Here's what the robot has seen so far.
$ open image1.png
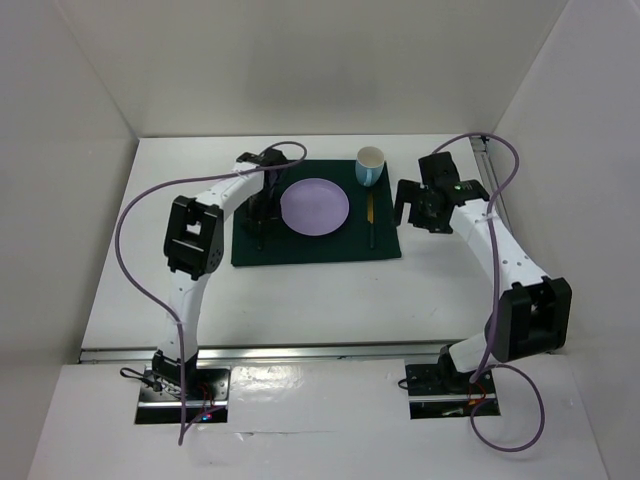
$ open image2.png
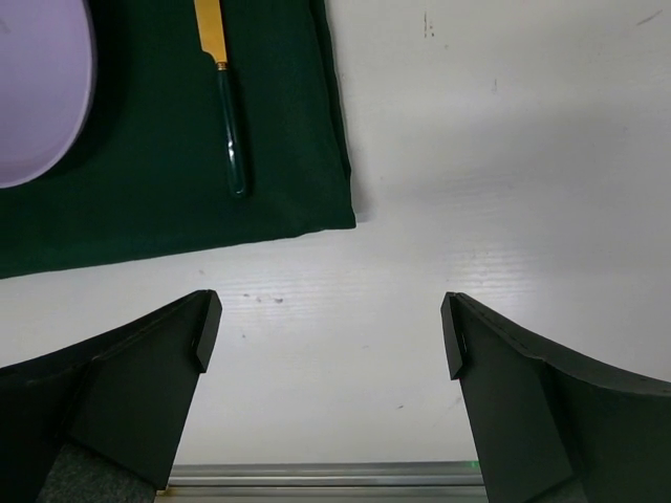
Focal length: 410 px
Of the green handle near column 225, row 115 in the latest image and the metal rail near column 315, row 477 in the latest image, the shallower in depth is the green handle.
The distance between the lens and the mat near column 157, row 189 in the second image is 11.4 inches.
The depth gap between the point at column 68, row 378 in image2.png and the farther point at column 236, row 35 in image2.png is 6.9 inches.
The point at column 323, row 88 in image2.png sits 9.9 inches from the camera.
